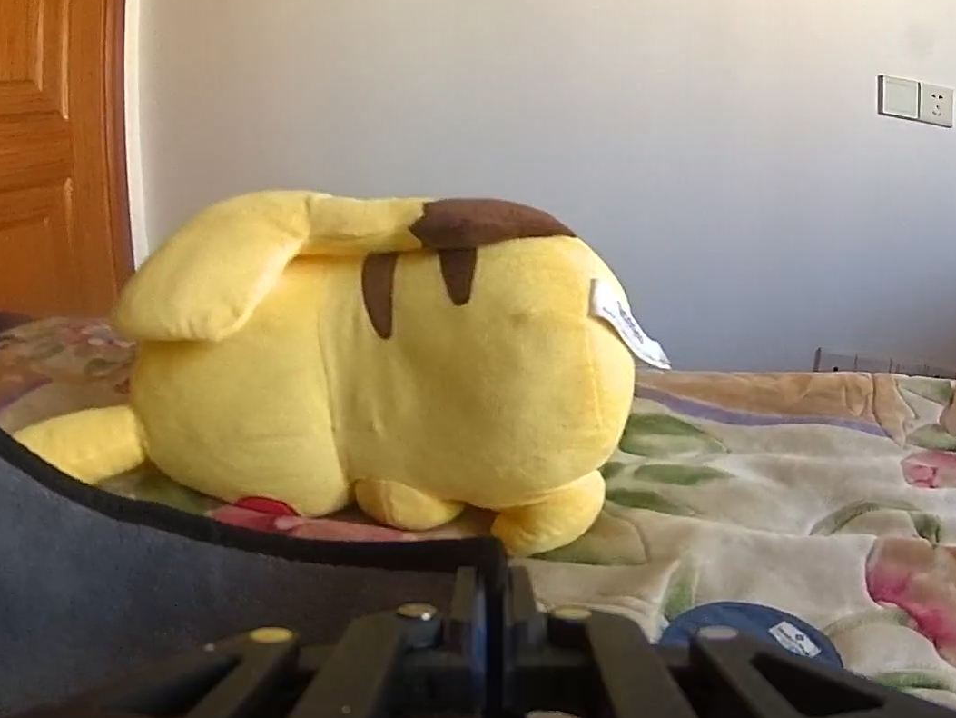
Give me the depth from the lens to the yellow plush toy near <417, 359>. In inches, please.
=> 16.3in
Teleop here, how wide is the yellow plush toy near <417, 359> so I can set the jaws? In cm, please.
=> 21.6cm
